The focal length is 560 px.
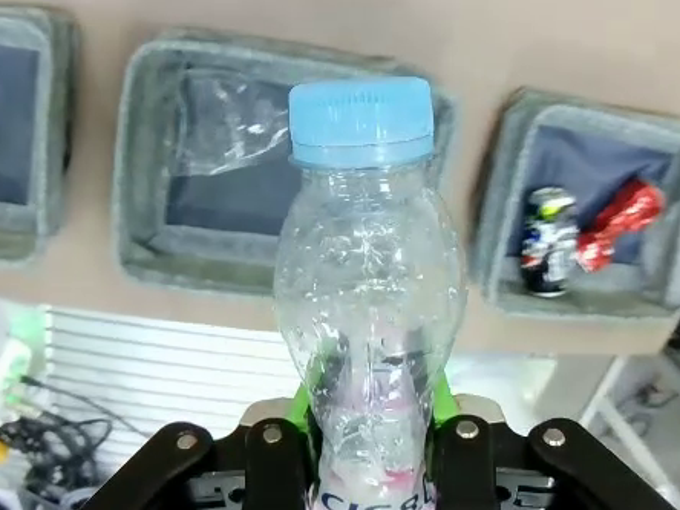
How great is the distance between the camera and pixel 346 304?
4.11 inches

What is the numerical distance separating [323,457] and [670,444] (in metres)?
3.01

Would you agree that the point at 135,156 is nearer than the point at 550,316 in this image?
Yes

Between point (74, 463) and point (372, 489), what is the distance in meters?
0.92

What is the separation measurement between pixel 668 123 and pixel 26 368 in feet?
3.04

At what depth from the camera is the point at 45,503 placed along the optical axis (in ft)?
2.78

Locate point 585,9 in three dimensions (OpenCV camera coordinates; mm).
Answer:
(262, -257, 509)

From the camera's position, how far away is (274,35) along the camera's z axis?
48.4 cm

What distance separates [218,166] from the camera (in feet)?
1.62

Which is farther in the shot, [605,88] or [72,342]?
[72,342]

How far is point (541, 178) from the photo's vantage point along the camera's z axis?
1.917 ft

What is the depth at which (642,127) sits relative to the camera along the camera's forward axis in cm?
51.6

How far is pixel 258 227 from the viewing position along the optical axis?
0.56 meters

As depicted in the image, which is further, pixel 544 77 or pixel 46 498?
pixel 46 498

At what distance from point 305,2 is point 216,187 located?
0.652 feet

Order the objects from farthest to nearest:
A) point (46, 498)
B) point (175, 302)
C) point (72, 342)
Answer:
point (46, 498) > point (72, 342) > point (175, 302)

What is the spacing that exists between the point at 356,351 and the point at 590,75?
1.832 ft

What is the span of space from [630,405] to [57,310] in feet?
7.45

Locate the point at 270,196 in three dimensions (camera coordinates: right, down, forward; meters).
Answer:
(-0.070, -0.058, 0.550)

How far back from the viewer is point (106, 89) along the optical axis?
480 mm

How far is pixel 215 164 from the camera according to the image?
0.49 metres

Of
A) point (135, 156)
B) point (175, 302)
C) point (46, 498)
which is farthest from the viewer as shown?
point (46, 498)

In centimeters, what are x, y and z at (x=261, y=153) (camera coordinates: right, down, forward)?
(-7.5, -9.6, 51.9)
